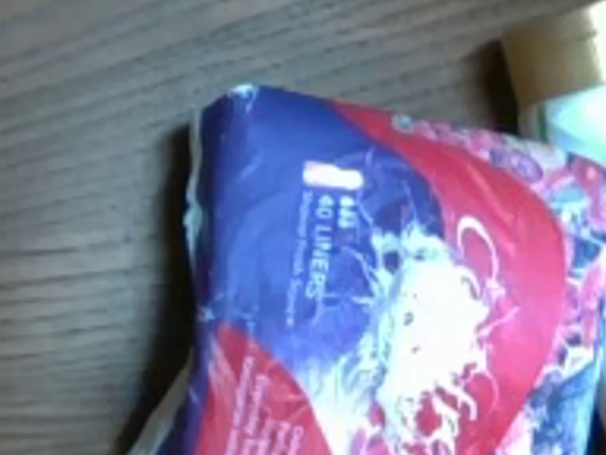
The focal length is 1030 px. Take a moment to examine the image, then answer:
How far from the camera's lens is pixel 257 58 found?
35.3cm

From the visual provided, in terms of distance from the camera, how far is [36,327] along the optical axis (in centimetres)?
32.6

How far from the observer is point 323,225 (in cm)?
29.3

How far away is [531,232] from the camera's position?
12.24 inches

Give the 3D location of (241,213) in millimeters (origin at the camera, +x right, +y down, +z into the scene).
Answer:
(-18, -4, 289)

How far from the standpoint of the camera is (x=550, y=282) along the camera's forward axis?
311 mm

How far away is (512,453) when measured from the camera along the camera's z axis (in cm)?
30.3

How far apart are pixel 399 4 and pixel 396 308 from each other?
128 millimetres

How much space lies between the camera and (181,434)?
0.28 m

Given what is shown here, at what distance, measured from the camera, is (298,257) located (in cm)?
29.0

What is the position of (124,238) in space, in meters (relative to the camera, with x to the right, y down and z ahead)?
(-0.060, 0.004, 0.336)

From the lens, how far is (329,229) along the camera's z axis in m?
0.29

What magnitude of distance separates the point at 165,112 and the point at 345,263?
91 millimetres

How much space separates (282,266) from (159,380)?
73 mm

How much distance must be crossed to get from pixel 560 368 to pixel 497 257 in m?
0.04

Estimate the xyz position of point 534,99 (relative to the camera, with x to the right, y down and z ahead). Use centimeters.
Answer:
(7.2, -4.1, 34.9)
